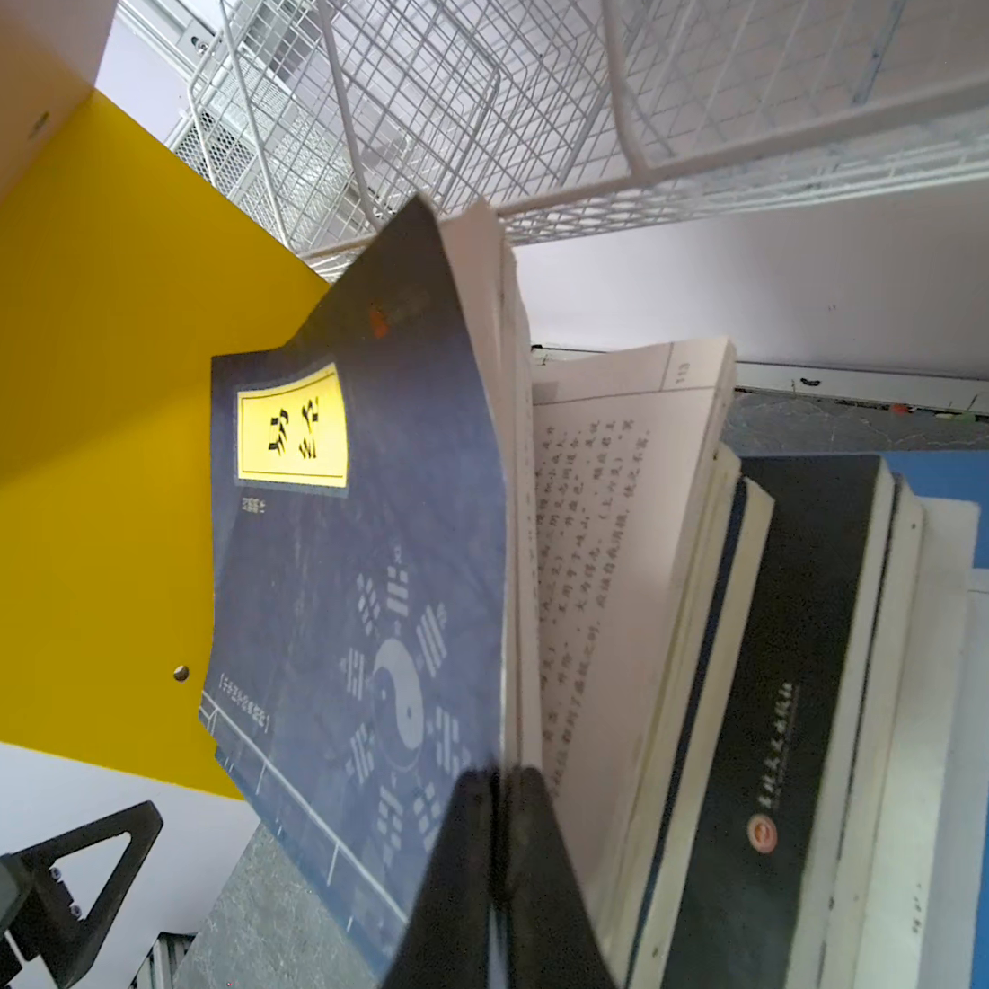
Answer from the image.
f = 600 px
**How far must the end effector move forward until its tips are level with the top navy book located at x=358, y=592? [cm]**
4.7 cm.

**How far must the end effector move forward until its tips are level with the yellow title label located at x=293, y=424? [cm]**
9.7 cm.

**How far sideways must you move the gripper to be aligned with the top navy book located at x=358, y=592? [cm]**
Left: 2.8 cm.

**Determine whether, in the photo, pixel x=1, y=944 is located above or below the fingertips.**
Below.

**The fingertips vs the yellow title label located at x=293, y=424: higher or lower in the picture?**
Lower.

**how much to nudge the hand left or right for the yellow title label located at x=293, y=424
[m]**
Left: 0.054 m.

